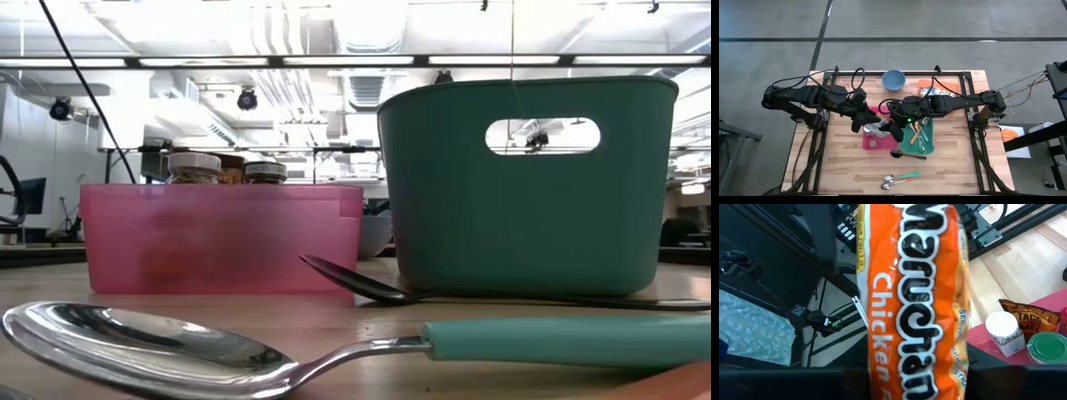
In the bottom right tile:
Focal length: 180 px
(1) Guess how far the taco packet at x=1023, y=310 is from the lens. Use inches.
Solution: 11.1 in
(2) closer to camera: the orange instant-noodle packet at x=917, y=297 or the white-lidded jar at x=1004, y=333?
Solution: The orange instant-noodle packet
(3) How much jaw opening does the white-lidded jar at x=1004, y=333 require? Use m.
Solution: 0.045 m
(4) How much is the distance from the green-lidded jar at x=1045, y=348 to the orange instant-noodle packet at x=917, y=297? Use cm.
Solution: 27.5 cm
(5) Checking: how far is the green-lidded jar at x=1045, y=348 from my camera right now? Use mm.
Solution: 234 mm
